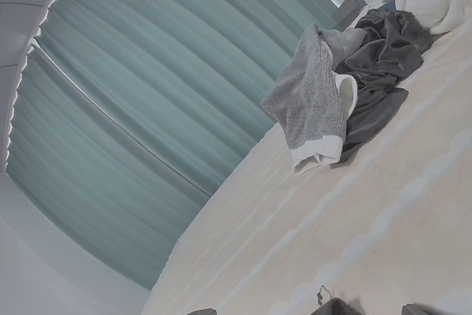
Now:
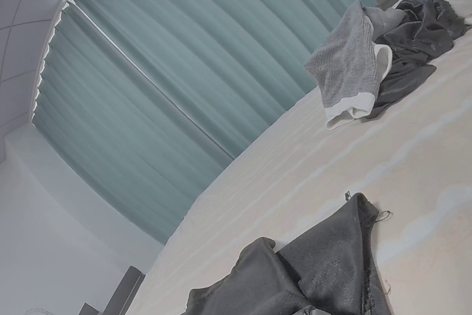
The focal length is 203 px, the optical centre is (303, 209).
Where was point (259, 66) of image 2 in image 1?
[225, 100]
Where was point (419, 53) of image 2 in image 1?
[387, 77]
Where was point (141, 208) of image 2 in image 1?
[122, 255]
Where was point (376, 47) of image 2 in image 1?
[338, 78]
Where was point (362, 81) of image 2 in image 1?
[326, 121]
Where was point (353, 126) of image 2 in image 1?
[322, 173]
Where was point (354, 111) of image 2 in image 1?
[320, 157]
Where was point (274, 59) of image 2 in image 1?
[240, 91]
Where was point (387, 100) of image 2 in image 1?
[358, 140]
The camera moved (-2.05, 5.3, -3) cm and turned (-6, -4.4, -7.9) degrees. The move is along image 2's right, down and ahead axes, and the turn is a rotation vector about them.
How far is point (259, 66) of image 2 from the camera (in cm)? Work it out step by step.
Match in image 1: (225, 100)
Lens distortion: too large to triangulate
Depth ≈ 126.7 cm
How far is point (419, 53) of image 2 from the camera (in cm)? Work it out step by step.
Match in image 1: (387, 77)
Lens distortion: too large to triangulate
Depth ≈ 24.9 cm
